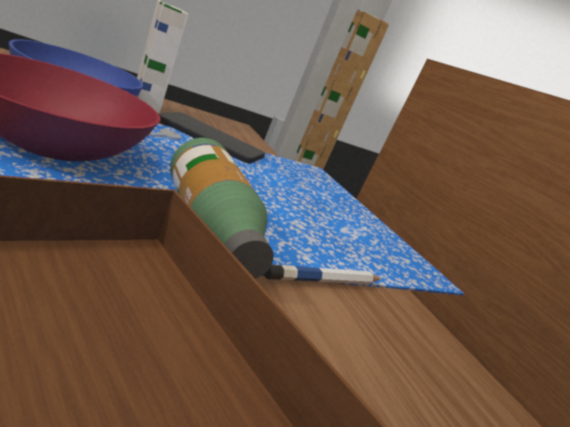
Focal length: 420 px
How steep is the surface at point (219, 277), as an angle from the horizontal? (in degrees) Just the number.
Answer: 90
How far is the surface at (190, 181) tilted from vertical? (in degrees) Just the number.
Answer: 20
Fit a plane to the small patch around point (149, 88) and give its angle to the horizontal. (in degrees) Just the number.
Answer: 90
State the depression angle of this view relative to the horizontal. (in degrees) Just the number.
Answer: 20
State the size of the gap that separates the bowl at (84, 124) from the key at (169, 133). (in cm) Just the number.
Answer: 6.2
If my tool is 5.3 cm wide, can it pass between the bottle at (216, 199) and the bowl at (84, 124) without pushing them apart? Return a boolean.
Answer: false
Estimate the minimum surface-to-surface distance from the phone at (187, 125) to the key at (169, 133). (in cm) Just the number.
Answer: 2.3
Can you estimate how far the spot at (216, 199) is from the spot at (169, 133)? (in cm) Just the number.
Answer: 26.9
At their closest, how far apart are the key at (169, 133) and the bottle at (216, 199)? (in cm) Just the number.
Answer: 13.6
